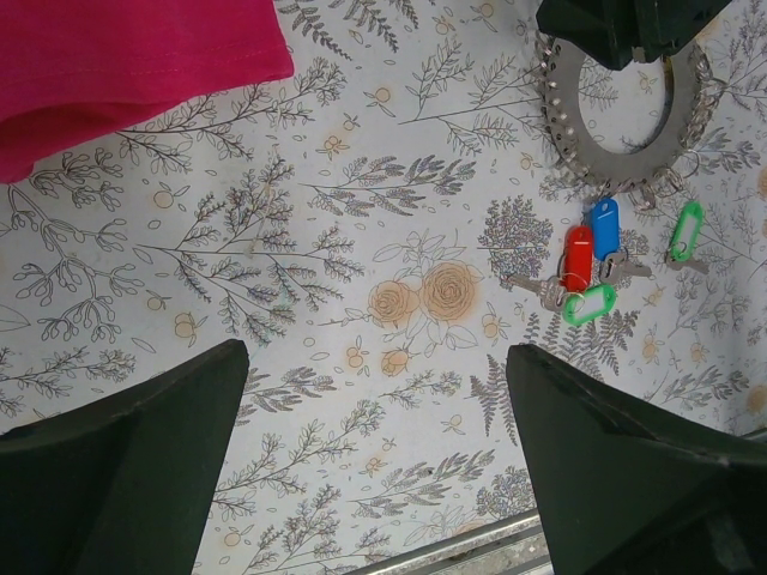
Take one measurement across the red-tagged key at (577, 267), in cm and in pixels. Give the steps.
Actual span ≈ 4.7 cm
Edge pixels: (575, 291), (581, 225)
Span in pixels = √((581 − 575)² + (291 − 225)²) = 66 px
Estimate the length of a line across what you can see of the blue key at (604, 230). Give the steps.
Actual span ≈ 4.0 cm
Edge pixels: (602, 201), (607, 254)
Span in pixels = √((607 − 602)² + (254 − 201)²) = 53 px
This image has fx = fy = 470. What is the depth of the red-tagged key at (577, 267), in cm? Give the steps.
Distance from the camera = focal length × actual span ÷ span in pixels = 470 × 4.7 ÷ 66 = 33.5 cm
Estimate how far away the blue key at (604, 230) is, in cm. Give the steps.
Distance from the camera = focal length × actual span ÷ span in pixels = 470 × 4.0 ÷ 53 = 35.5 cm
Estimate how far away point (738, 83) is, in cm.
36.8
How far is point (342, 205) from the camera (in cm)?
27.1
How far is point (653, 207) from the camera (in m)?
0.36
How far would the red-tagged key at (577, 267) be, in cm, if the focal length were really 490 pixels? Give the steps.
Distance from the camera = focal length × actual span ÷ span in pixels = 490 × 4.7 ÷ 66 = 34.9 cm
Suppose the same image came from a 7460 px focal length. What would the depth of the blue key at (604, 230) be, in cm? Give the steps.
Distance from the camera = focal length × actual span ÷ span in pixels = 7460 × 4.0 ÷ 53 = 563.0 cm
